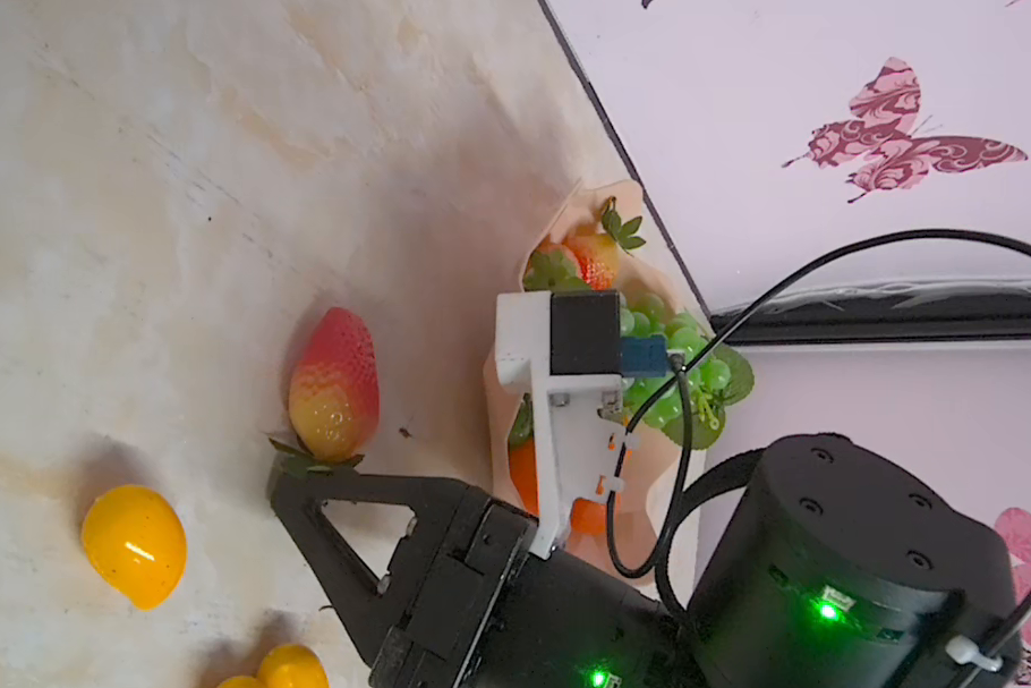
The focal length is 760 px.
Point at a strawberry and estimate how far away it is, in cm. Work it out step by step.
Position in the image: (335, 373)
Edge pixels: (289, 386), (377, 386)
Size in the image = 377 − 289 = 88 px
Physical size ≈ 3.6 cm
Distance from the camera = focal length × physical size ÷ size in the image = 760 × 3.6 ÷ 88 = 31.1 cm
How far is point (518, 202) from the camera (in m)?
0.477
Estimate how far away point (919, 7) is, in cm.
53.5
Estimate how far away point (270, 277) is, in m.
0.297
